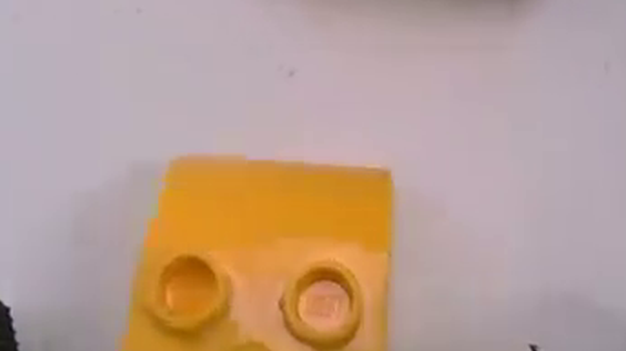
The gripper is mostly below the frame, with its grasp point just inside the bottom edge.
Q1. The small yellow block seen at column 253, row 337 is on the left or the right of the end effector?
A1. left

